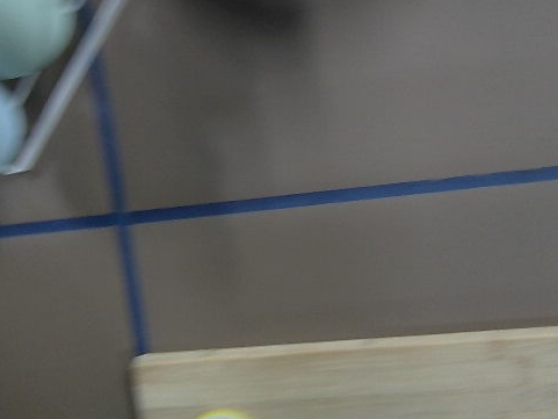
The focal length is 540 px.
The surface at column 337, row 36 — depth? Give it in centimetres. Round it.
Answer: 39 centimetres
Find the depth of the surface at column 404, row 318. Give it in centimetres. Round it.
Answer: 41 centimetres
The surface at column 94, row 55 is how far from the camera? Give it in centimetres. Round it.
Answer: 39 centimetres
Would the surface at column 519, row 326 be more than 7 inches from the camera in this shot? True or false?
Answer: true
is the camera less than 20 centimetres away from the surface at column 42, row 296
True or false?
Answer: false
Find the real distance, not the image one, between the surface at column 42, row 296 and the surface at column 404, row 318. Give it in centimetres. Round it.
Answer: 28 centimetres
